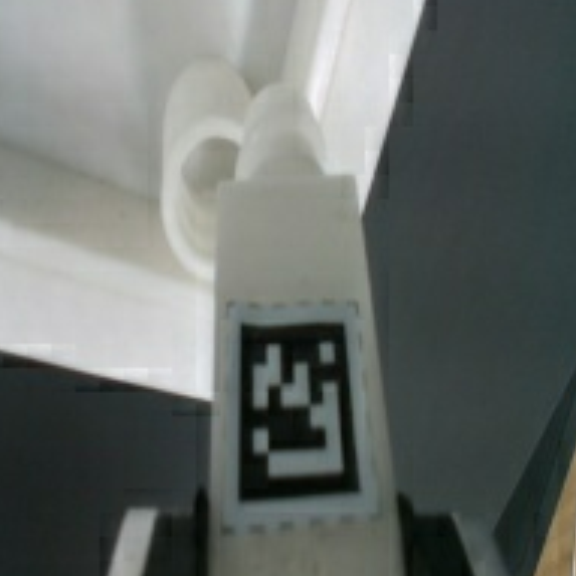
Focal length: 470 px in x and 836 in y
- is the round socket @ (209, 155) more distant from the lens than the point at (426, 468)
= no
